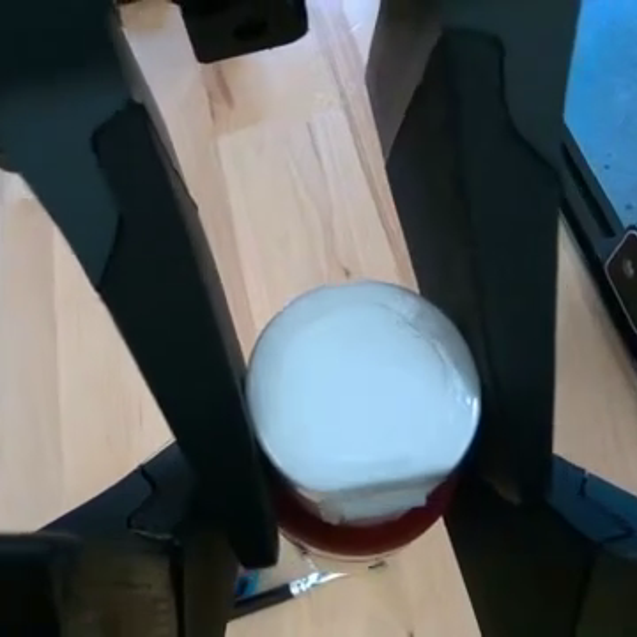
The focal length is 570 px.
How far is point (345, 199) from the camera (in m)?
0.39
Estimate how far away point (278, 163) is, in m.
0.41
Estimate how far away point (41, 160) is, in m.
0.07
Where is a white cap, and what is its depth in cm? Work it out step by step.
Location: (363, 379)
Edges: (281, 473), (446, 320)
Span in the image = √((446 − 281)² + (473 − 320)²) = 225 px
Physical span ≈ 3.0 cm
Depth = focal length × physical span ÷ span in the image = 570 × 3.0 ÷ 225 = 7.6 cm
